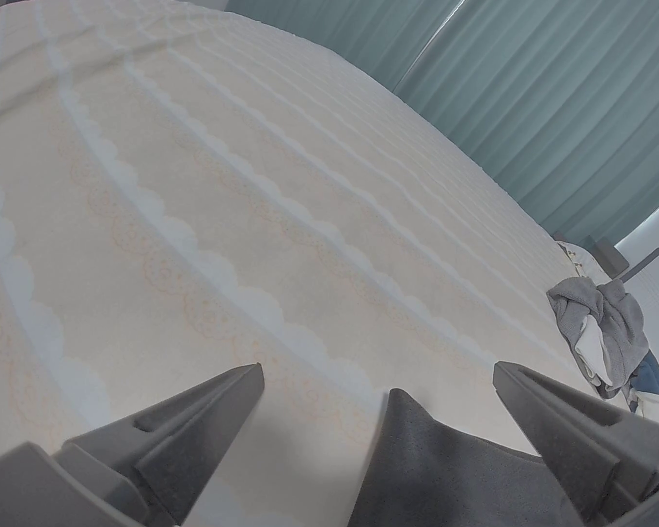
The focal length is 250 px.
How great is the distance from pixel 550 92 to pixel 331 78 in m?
1.246

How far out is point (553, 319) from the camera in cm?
30.2

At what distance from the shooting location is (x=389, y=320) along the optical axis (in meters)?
0.155

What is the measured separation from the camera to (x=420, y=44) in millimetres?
1021

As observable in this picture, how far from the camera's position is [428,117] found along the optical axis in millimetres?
1218

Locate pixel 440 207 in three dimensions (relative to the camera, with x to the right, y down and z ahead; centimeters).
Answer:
(15.5, -8.0, 32.6)

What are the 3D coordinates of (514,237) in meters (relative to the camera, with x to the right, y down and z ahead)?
(0.425, -0.057, 0.478)

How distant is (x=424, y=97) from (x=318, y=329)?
1514 mm

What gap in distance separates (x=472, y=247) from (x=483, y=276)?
53 mm

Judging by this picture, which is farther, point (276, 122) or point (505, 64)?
point (505, 64)

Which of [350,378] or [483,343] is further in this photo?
[483,343]

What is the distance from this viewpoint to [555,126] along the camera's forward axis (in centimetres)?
88.2

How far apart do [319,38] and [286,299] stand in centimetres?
182.3

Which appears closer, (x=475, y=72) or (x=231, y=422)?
(x=231, y=422)

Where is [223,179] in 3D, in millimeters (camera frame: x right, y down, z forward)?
(-73, -55, 161)

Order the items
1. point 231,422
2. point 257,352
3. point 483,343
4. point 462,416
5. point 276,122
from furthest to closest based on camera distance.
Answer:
point 276,122, point 483,343, point 462,416, point 257,352, point 231,422

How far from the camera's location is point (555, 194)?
1054 millimetres

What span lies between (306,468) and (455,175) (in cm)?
60.4

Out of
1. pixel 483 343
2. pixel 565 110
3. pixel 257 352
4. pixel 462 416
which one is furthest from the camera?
pixel 565 110

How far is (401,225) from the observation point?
0.235m

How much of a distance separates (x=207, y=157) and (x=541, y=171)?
63.06 inches

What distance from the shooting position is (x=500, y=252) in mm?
349

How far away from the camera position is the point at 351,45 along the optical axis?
1.193 metres
